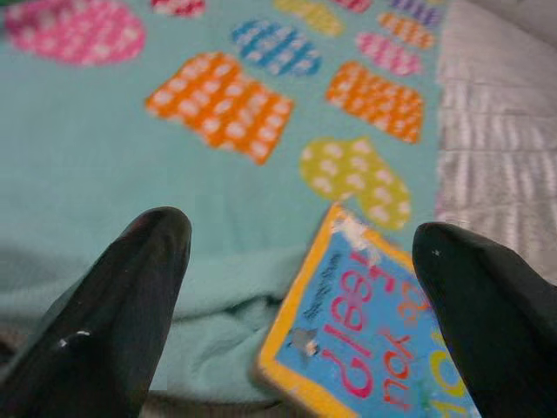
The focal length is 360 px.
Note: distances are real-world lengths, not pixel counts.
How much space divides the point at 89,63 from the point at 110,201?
0.166 metres

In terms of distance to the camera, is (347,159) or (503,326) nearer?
(503,326)

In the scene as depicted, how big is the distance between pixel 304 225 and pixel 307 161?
8.3 cm

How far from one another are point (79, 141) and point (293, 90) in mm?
249

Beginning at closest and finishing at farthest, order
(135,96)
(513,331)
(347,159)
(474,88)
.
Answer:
(513,331)
(135,96)
(347,159)
(474,88)

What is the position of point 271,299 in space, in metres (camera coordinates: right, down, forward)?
(-0.007, 0.060, 0.234)

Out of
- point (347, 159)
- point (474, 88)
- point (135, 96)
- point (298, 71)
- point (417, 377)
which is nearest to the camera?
point (417, 377)

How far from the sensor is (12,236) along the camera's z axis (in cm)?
21.7

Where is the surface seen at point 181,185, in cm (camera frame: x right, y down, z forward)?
(-8.0, -1.8, 28.3)

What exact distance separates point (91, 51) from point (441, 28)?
76.5 centimetres

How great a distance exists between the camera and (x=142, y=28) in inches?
15.64

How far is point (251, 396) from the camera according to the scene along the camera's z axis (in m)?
0.204

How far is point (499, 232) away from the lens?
1.309 feet

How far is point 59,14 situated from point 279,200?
0.299 metres

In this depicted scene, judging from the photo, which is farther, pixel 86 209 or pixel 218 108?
pixel 218 108

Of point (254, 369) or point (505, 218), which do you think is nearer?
point (254, 369)

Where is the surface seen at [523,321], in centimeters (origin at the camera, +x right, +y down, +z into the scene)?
(4.1, 1.9, 6.0)

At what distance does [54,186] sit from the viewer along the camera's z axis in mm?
246

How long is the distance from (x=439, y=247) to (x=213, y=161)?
24.8 cm

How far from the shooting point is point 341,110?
1.438 feet

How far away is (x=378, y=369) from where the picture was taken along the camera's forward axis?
23.0 centimetres

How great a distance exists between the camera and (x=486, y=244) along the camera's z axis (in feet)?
0.259

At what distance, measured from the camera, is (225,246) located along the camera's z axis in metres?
0.260
